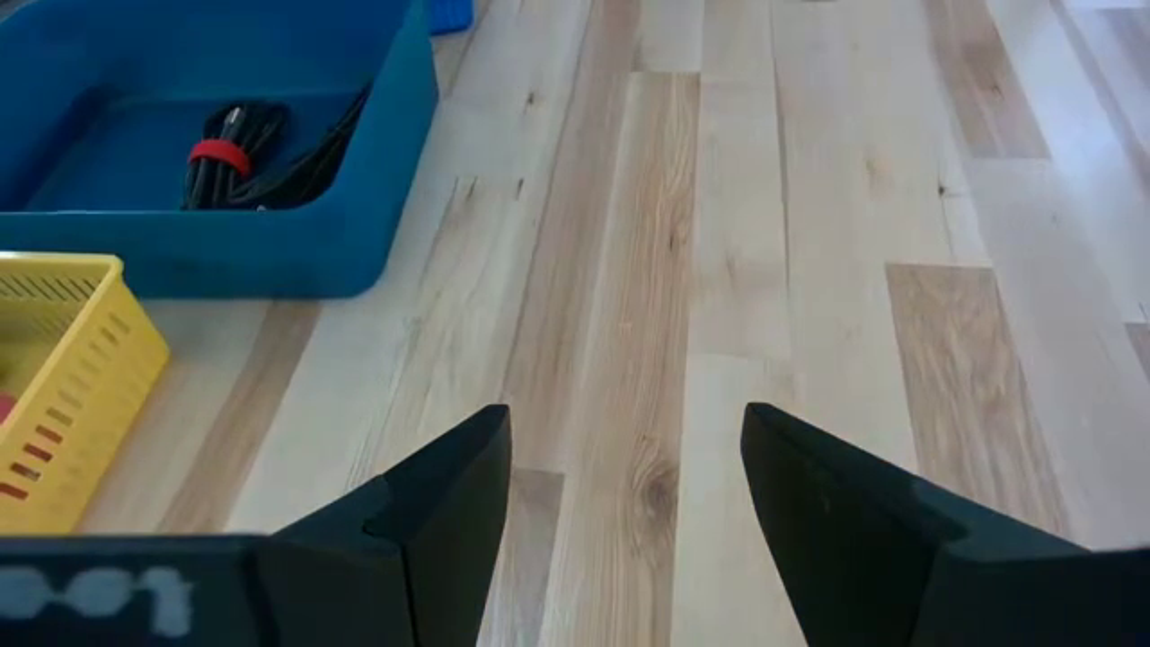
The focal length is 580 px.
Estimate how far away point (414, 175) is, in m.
0.330
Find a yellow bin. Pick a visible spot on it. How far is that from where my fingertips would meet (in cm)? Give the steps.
Where the fingertips would meet: pixel (632, 430), depth ~ 11.0 cm
Yellow bin: pixel (81, 342), depth ~ 21.8 cm
Forward = object depth - fingertip depth = 21.8 - 11.0 = 10.8 cm
Right of the fingertips ~ -19.8 cm
Down from the fingertips ~ -1.4 cm
Straight-line distance = sqrt(forward**2 + right**2 + down**2) = sqrt(10.8**2 + (-19.8)**2 + (-1.4)**2) = 22.6 cm
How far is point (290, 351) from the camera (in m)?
0.269
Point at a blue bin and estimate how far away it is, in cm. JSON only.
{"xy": [121, 69], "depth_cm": 37.8}
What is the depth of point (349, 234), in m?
0.252
